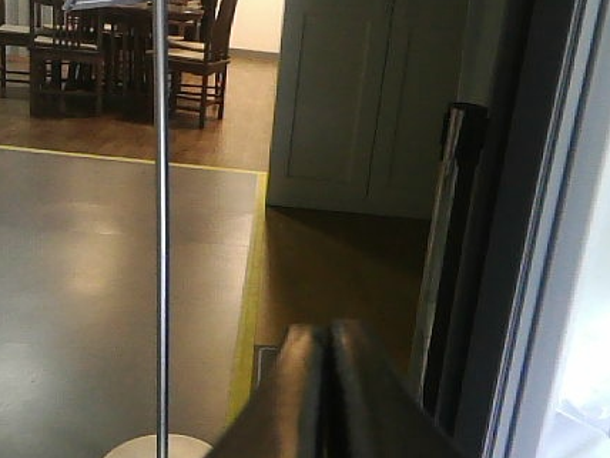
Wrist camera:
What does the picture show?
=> An indoor room seen past a thin metal pole, with a grey floor area edged in yellow, a pale double-door panel, and wooden chairs around a table in the background.
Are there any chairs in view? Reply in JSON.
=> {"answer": "yes"}
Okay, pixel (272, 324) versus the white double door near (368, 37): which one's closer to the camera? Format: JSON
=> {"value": "pixel (272, 324)"}
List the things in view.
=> Chairs, table, metal poles, pale doors, floor, yellow lines
